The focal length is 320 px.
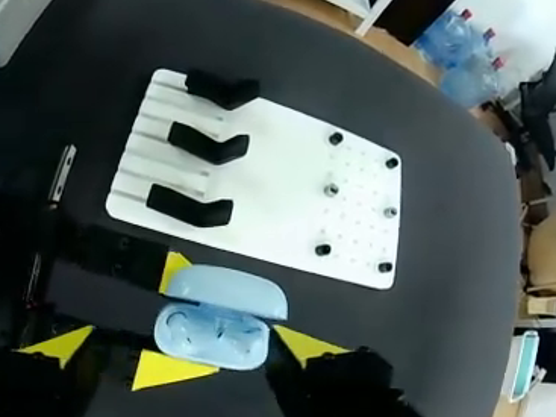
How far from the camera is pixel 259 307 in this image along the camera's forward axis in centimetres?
11.5

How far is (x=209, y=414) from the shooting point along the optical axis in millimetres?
237

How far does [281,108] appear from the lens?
0.324m

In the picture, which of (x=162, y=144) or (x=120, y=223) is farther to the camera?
(x=162, y=144)

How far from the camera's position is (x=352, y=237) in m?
0.320

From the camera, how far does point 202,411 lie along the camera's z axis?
0.236m

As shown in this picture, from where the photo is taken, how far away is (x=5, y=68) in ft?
0.751

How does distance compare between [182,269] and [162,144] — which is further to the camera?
[162,144]

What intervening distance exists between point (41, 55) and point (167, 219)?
0.237 m

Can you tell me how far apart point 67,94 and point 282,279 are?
27.6 centimetres

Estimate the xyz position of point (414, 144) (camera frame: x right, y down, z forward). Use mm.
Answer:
(188, -84, 401)

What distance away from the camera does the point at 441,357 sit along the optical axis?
34.9 centimetres

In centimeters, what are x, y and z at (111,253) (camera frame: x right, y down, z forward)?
(-6.9, 1.9, 12.0)

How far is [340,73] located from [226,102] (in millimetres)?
180

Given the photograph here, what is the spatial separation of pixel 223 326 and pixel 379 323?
25.2cm

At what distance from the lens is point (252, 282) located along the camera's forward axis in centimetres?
11.7

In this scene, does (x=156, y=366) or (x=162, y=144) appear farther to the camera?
(x=162, y=144)

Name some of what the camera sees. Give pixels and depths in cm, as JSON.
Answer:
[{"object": "white board", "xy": [335, 190], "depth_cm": 31.4}, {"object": "earbud case", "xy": [214, 319], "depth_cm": 11.9}, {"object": "black stands", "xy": [191, 203], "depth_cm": 24.9}]
